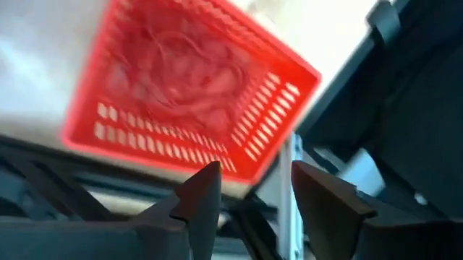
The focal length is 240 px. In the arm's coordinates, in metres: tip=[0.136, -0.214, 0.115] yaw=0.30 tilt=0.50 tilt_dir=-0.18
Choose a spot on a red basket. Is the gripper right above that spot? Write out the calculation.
Red basket: at (197, 87)
Going straight down, the gripper lands at: (184, 87)
Error right in the image ≈ 0.011 m
Error up in the image ≈ -0.001 m
Image right, in the arm's axes = (cos(yaw), sin(yaw)) = (cos(0.30), sin(0.30)) = (0.955, 0.296)
Image up, in the arm's axes = (-sin(yaw), cos(yaw)) = (-0.296, 0.955)
Move = error right × image right + error up × image up = 0.011 × (0.955, 0.296) + (-0.001) × (-0.296, 0.955) = (0.011, 0.002) m
New position = tip + move = (0.136, -0.214) + (0.011, 0.002) = (0.147, -0.212) m
Length of the move = √(0.011² + 0.002²) = 0.011 m
Lined up (within 0.02 m)? 0.011 < 0.02, so yes
